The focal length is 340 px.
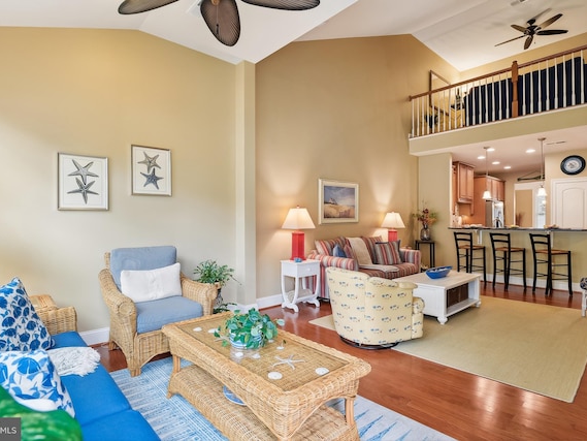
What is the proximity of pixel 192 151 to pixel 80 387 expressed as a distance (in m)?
2.95

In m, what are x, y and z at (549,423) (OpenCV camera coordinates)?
(1.59, 1.26, 2.18)

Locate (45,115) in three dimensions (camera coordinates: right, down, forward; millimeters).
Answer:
(-2285, -970, 3037)

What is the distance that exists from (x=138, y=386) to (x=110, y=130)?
2.46m

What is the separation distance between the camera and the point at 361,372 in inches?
71.1

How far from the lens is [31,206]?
9.74 feet

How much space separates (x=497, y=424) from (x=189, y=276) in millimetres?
3220

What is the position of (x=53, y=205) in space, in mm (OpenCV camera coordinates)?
(-2246, -144, 3078)

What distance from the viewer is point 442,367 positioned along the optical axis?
296cm

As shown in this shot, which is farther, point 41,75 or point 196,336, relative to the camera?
point 41,75

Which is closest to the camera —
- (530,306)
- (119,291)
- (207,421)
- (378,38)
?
(207,421)

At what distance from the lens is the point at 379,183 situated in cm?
682

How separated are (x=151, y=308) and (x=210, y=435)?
1.27 metres

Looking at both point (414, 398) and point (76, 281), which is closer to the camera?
point (414, 398)

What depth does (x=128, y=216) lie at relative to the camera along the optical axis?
3.55 m

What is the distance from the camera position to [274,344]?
6.94ft

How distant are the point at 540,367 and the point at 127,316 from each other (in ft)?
11.3

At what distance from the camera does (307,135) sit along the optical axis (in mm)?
5417

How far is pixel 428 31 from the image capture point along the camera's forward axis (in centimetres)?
747

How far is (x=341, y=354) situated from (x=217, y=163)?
10.0ft

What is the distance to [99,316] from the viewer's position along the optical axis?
338cm

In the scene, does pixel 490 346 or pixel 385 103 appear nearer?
pixel 490 346

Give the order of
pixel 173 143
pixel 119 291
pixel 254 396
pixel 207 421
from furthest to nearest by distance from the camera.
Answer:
pixel 173 143 > pixel 119 291 > pixel 207 421 > pixel 254 396
